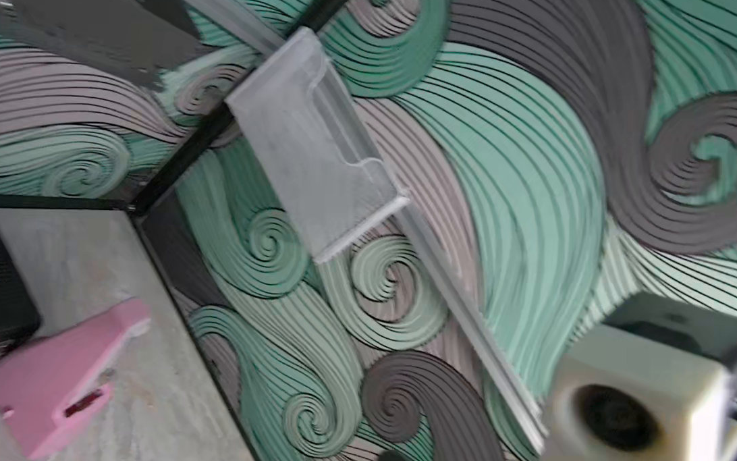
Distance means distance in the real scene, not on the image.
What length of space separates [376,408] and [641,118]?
50.1cm

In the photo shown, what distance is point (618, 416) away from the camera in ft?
0.458

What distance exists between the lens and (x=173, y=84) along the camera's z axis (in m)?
0.664

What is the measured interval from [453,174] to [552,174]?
12.0cm

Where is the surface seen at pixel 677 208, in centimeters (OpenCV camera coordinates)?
(35.0, -1.7, 62.7)

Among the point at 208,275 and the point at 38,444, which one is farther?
the point at 208,275

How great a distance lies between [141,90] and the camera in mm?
632

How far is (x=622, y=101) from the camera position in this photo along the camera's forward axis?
64.0cm

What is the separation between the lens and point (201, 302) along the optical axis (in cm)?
81.0

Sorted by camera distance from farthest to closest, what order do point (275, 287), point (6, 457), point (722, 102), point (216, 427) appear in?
point (275, 287) → point (216, 427) → point (722, 102) → point (6, 457)

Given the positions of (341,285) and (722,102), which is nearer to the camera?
(722,102)

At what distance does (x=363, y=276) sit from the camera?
728mm

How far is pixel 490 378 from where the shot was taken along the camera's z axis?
26.95 inches

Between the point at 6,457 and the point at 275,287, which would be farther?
the point at 275,287

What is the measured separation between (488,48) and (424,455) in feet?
1.823

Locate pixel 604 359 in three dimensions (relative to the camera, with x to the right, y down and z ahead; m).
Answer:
(0.063, 0.034, 0.138)

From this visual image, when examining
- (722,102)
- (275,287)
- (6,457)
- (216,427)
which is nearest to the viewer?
(6,457)

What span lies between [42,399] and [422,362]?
0.517m

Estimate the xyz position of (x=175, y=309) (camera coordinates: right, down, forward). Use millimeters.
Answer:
(-370, 142, 807)

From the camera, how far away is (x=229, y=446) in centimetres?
67.3

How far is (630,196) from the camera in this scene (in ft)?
2.093

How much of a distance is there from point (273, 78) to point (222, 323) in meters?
0.410

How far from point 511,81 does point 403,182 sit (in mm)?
178
